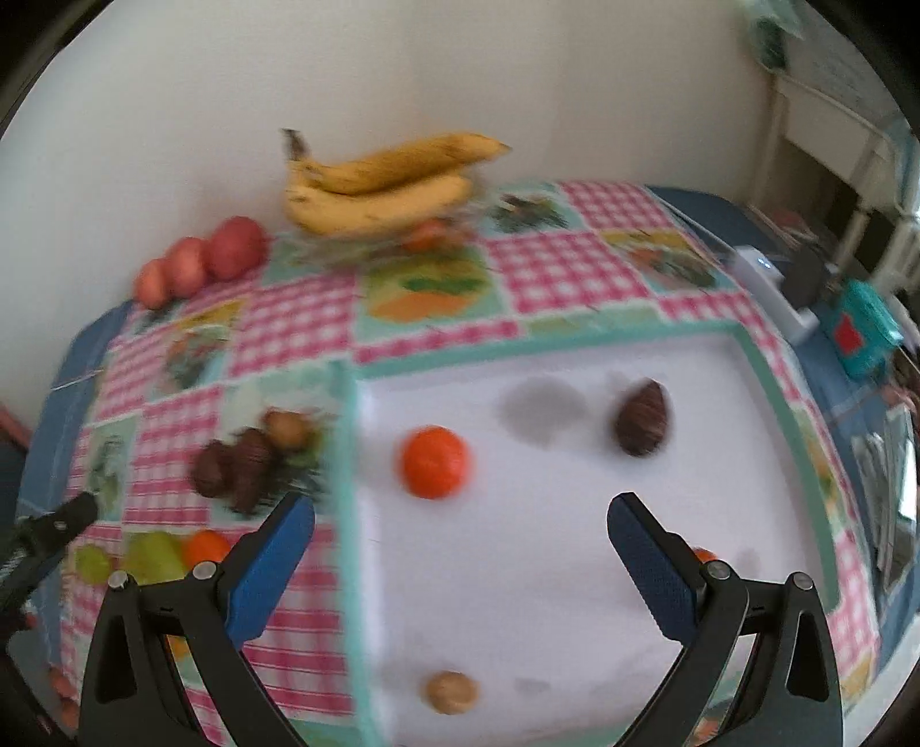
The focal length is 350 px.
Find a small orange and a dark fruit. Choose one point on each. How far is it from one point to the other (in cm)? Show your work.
Small orange: pixel (436, 460), depth: about 17.5 cm
Dark fruit: pixel (640, 424), depth: about 17.6 cm
Offset across the image: about 11.2 cm
Depth offset = 17.6 - 17.5 = 0.1 cm
Straight-line distance = sqrt(offset across the image^2 + depth offset^2) = sqrt(11.2^2 + 0.1^2) = 11.2 cm
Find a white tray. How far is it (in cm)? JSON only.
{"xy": [506, 584], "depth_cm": 16.6}
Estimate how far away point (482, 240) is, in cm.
33.1
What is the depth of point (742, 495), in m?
0.17
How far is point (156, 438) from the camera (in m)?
0.24
